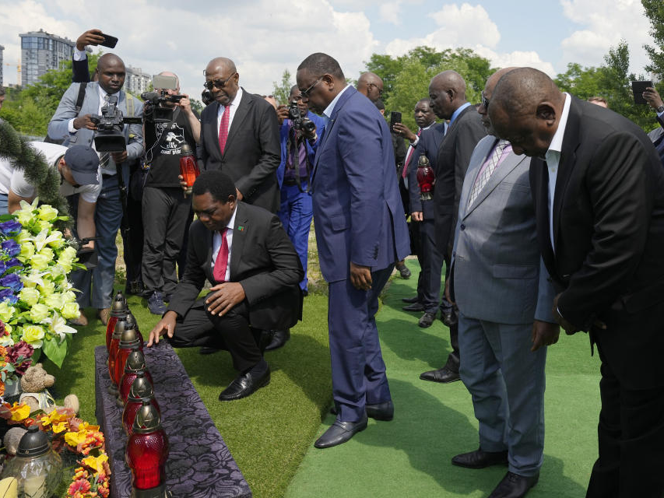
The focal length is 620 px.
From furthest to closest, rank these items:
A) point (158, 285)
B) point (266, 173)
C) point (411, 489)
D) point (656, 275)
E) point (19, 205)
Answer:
point (158, 285) > point (266, 173) > point (19, 205) > point (411, 489) > point (656, 275)

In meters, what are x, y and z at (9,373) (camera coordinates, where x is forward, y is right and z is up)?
(3.25, -1.67, -0.64)

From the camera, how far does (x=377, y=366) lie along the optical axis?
415cm

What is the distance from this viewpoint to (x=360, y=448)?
3.79m

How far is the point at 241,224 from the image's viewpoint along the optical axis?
4.55 m

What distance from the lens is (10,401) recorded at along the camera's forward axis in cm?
372

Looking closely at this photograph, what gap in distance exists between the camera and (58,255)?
4019mm

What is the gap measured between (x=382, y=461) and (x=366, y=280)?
1.05 m

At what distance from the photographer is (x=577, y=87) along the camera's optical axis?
60596 mm

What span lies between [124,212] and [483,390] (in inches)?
182

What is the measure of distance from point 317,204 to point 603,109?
1.93m

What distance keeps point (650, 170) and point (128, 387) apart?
8.39 feet

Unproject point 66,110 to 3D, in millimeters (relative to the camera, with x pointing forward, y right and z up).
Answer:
(6305, -2666, 1388)

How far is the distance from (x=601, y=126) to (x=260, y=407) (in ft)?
9.86

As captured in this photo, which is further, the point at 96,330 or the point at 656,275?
the point at 96,330

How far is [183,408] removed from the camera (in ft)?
11.2

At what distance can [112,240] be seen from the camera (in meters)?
6.44

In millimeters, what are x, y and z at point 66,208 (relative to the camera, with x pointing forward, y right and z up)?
(4141, -1751, 270)

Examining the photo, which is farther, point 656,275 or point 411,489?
point 411,489

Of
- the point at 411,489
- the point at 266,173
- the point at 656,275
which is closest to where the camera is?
the point at 656,275

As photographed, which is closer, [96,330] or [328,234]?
[328,234]

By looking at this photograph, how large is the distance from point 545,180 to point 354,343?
1730 millimetres

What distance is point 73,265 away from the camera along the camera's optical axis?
165 inches
